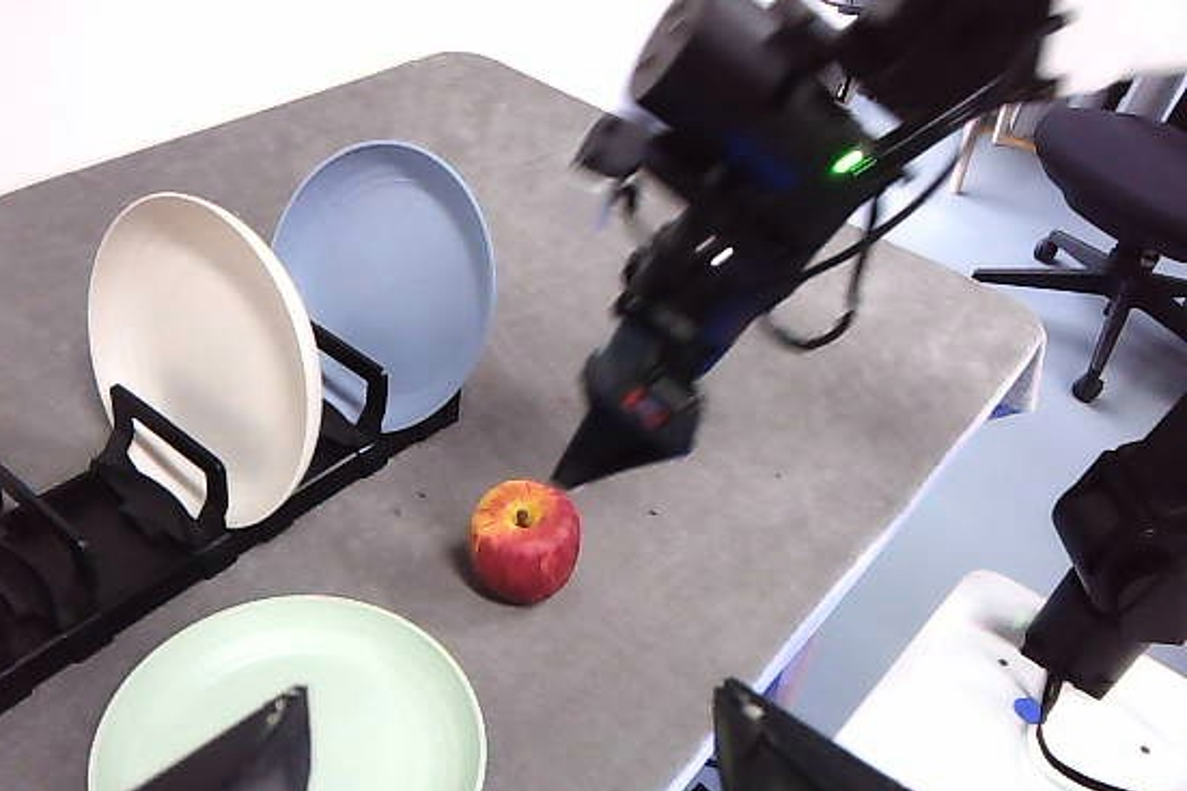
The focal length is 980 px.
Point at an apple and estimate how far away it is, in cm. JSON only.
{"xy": [524, 526], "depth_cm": 60.4}
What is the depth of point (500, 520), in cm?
60.1
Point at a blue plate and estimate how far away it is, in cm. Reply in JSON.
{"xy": [384, 246], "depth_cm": 70.2}
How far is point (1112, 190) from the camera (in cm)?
197.2
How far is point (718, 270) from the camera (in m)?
0.45
